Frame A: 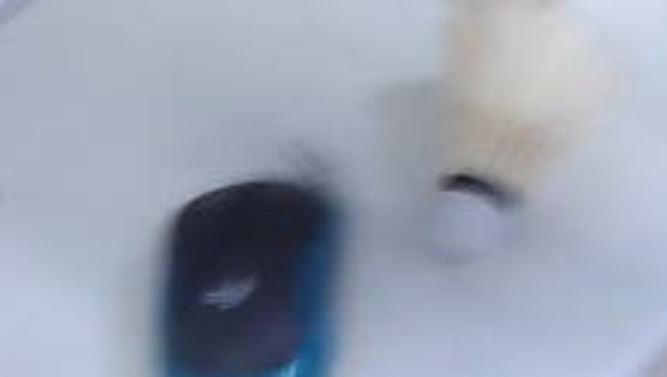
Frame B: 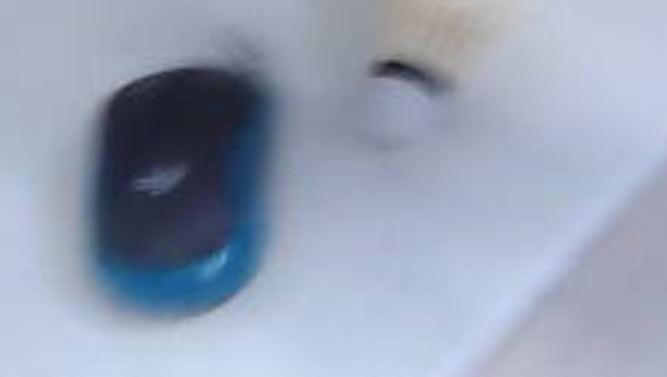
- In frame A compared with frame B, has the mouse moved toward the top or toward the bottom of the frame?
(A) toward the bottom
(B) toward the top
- A
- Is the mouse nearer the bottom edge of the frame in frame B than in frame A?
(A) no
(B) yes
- A
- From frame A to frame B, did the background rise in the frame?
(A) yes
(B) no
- A
